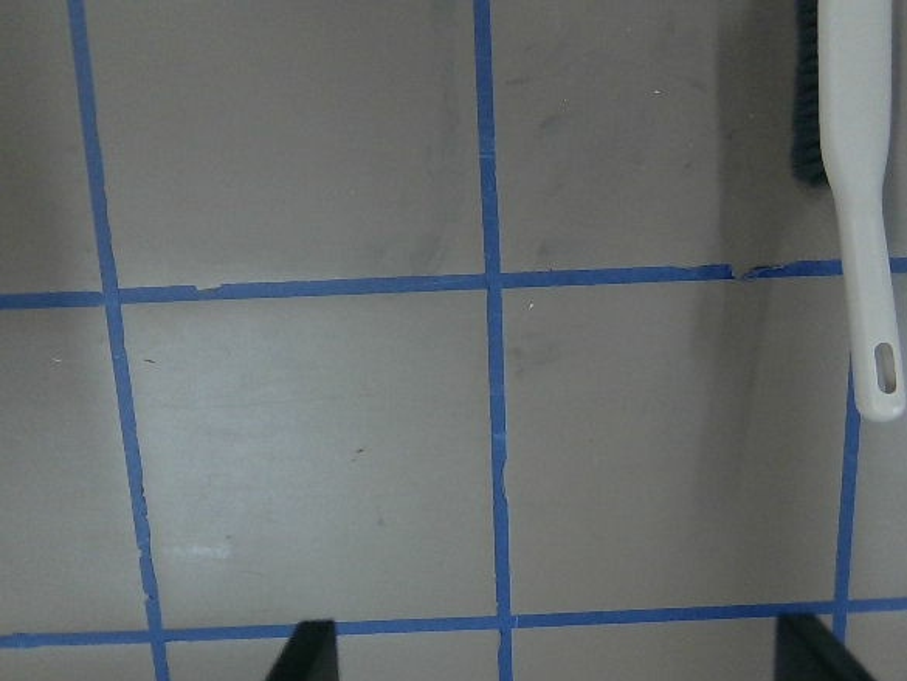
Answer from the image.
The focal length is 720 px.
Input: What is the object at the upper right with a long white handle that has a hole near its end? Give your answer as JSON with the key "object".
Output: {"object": "brush"}
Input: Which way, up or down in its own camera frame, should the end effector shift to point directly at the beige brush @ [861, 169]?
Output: up
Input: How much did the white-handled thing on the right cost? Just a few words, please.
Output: Can't tell from the photo.
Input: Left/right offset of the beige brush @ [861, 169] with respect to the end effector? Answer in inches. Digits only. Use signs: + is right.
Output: 7.4
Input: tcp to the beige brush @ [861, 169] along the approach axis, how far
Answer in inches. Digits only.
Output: 9.8
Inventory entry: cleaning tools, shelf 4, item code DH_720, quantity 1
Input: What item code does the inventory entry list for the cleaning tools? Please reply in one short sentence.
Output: The item code listed is DH_720.
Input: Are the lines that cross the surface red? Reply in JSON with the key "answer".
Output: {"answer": "no"}
